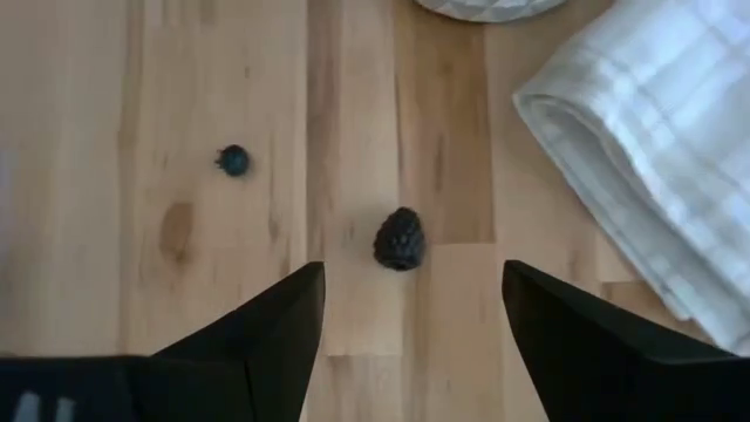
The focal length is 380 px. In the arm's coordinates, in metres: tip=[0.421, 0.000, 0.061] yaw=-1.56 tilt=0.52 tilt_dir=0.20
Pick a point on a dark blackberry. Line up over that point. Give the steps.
Dark blackberry: pixel (400, 239)
Where the gripper would land: (421, 273)
Offset right in the image: about -0.008 m
Offset up in the image: about 0.014 m
Image right, in the arm's axes = (cos(yaw), sin(yaw)) = (cos(-1.56), sin(-1.56)) = (0.011, -1.000)
Image up, in the arm's axes = (-sin(yaw), cos(yaw)) = (1.000, 0.011)
Move = offset right * image right + offset up * image up = -0.008 * (0.011, -1.000) + 0.014 * (1.000, 0.011) = (0.014, 0.008) m
New position = tip + move = (0.421, 0.000) + (0.014, 0.008) = (0.435, 0.008) m
Distance to move = sqrt(0.014^2 + 0.008^2) = 0.016 m
Already lined up (within 0.02 m)? 0.016 < 0.02, so yes
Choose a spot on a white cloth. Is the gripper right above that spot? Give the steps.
White cloth: pixel (656, 140)
Where the gripper would land: (421, 273)
Offset right in the image: about 0.093 m
Offset up in the image: about 0.052 m
Image right, in the arm's axes = (cos(yaw), sin(yaw)) = (cos(-1.56), sin(-1.56)) = (0.011, -1.000)
Image up, in the arm's axes = (-sin(yaw), cos(yaw)) = (1.000, 0.011)
Move = offset right * image right + offset up * image up = 0.093 * (0.011, -1.000) + 0.052 * (1.000, 0.011) = (0.053, -0.092) m
New position = tip + move = (0.421, 0.000) + (0.053, -0.092) = (0.474, -0.092) m
Distance to move = sqrt(0.053^2 + (-0.092)^2) = 0.106 m
Lined up (within 0.02 m)? 0.106 >= 0.02, so no
